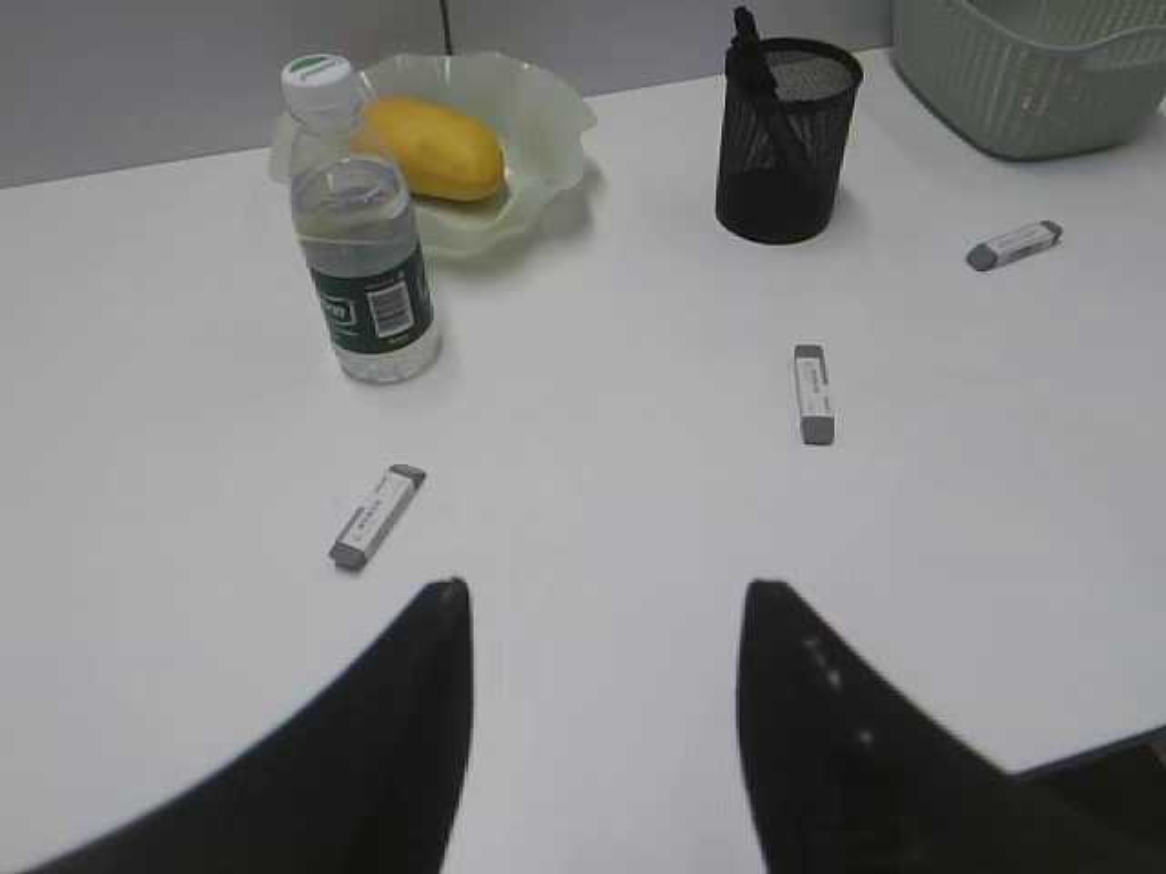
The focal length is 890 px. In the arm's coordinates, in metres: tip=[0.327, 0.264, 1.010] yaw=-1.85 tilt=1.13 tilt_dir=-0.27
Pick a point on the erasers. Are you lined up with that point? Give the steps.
Erasers: pixel (378, 516)
Where the gripper would land if lowered vertically: below the picture
Gap right in the picture ~ -0.106 m
Gap up in the picture ~ 0.197 m
Picture right, in the arm's axes = (cos(yaw), sin(yaw)) = (cos(-1.85), sin(-1.85)) = (-0.276, -0.961)
Picture up, in the arm's axes = (-sin(yaw), cos(yaw)) = (0.961, -0.276)
Move = gap right * picture right + gap up * picture up = -0.106 * (-0.276, -0.961) + 0.197 * (0.961, -0.276) = (0.219, 0.047) m
Goal = tip + move = (0.327, 0.264) + (0.219, 0.047) = (0.546, 0.311) m
Length of the move = sqrt(0.219**2 + 0.047**2) = 0.224 m
Lined up (within 0.02 m)? 0.224 >= 0.02, so no
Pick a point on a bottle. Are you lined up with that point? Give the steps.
Bottle: pixel (367, 255)
Where the gripper would land if lowered vertically: below the picture
Gap right in the picture ~ -0.116 m
Gap up in the picture ~ 0.298 m
Picture right, in the arm's axes = (cos(yaw), sin(yaw)) = (cos(-1.85), sin(-1.85)) = (-0.276, -0.961)
Picture up, in the arm's axes = (-sin(yaw), cos(yaw)) = (0.961, -0.276)
Move = gap right * picture right + gap up * picture up = -0.116 * (-0.276, -0.961) + 0.298 * (0.961, -0.276) = (0.318, 0.029) m
Goal = tip + move = (0.327, 0.264) + (0.318, 0.029) = (0.645, 0.293) m
Length of the move = sqrt(0.318**2 + 0.029**2) = 0.319 m
Lined up (within 0.02 m)? 0.319 >= 0.02, so no
